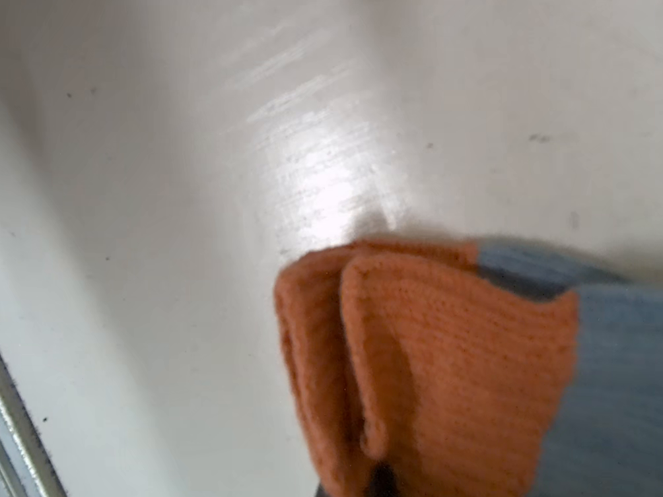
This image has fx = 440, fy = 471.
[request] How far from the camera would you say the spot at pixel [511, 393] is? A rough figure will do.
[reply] It's roughly 7 cm from the lens.
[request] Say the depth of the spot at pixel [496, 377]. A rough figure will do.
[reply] Depth: 7 cm.
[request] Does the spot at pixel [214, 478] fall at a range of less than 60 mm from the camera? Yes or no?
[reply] No.
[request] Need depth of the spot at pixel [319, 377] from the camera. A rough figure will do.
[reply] Somewhere near 8 cm.
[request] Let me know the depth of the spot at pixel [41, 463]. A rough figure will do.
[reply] Around 15 cm.
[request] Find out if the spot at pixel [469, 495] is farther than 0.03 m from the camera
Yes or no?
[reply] Yes.
